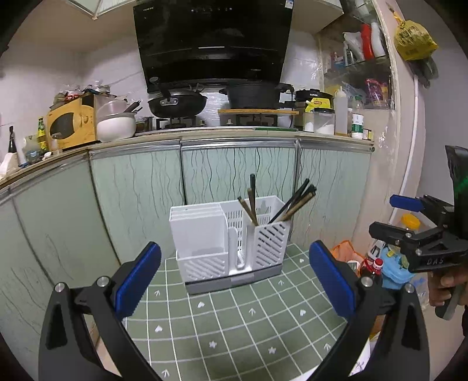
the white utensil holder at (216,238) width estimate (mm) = 165
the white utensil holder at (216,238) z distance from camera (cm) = 34.1
